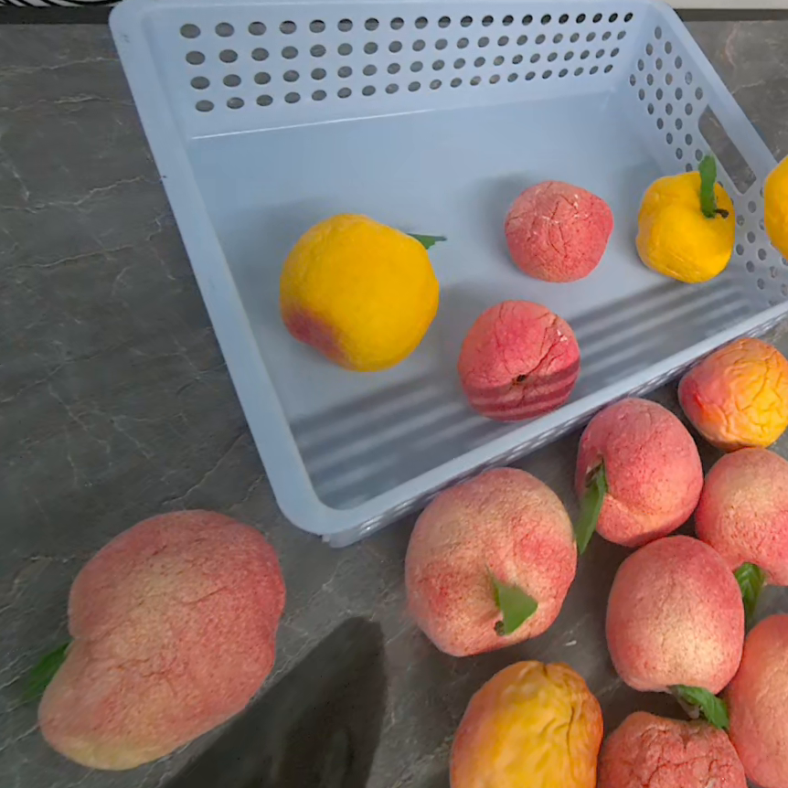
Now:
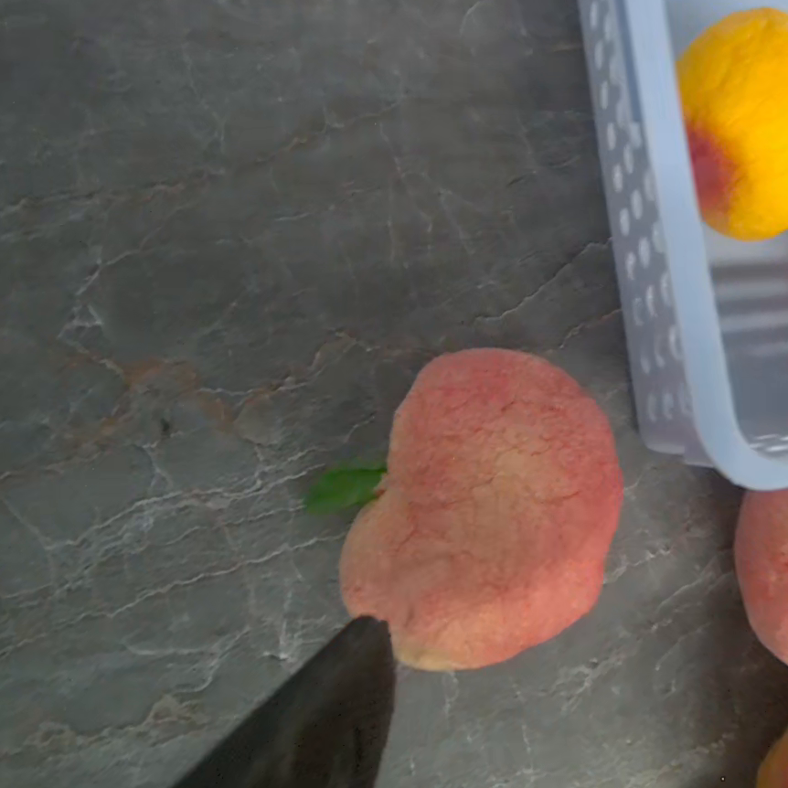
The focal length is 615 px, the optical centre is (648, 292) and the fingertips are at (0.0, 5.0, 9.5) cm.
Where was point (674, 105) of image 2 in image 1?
[242, 307]
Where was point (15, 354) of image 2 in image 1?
out of view
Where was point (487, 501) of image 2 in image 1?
[142, 617]
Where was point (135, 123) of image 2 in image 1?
out of view
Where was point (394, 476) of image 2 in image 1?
[73, 633]
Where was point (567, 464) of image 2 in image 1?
[209, 571]
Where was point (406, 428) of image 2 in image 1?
[77, 595]
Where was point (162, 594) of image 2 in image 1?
out of view
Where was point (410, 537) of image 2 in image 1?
[87, 665]
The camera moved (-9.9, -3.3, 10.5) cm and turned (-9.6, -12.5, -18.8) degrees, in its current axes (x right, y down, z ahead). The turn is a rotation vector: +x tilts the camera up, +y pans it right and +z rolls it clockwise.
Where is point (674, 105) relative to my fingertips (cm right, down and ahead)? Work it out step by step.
Match in image 1: (242, 307)
Lens distortion: small
Without the rotation = (242, 307) rotated by (9.6, 12.5, 18.8) degrees = (434, 108)
Shift in x = 434 − 674 = -240 px
Pixels from centre = 434 − 648 = -214 px
Depth = (focal length × move right − pixels from centre × move ahead) ÷ shift = (615 × (-9.9) − (-214) × 10.5) ÷ (-240) = (-6088.5 − (-2247)) ÷ (-240) = -3841.5 ÷ (-240) = 16.0 cm
Right of the camera ≈ 0.7 cm
Down from the camera ≈ -4.6 cm
Offset = (right, down, depth) − fingertips = (0.7, -4.6, 16.0) − (0.0, 5.0, 9.5) = (0.7, -9.6, 6.5) cm
Is that point where the fingertips would close? no
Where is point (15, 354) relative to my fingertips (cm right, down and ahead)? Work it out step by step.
Match in image 1: out of view, so can't triangulate
Depth by eye ≈ 16.4 cm
Right of the camera ≈ -17.0 cm
Down from the camera ≈ 1.5 cm
Offset = (right, down, depth) − fingertips = (-17.0, 1.5, 16.4) − (0.0, 5.0, 9.5) = (-17.0, -3.5, 6.9) cm
Is that point where the fingertips would close? no
